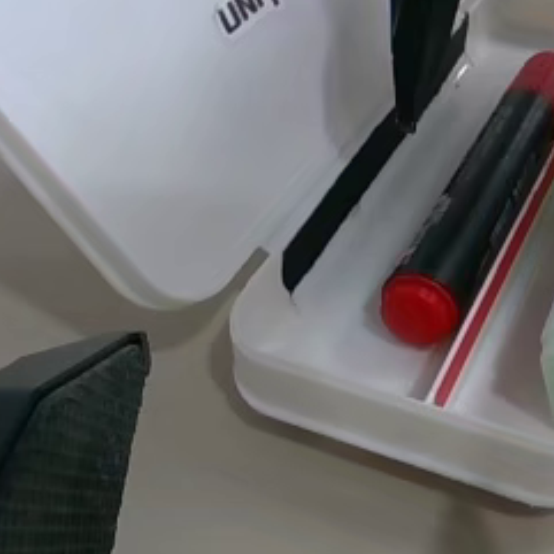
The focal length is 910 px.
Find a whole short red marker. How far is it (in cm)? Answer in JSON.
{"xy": [433, 283], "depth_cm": 19.9}
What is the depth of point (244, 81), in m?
0.220
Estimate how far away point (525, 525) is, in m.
0.173
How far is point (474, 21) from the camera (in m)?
0.299
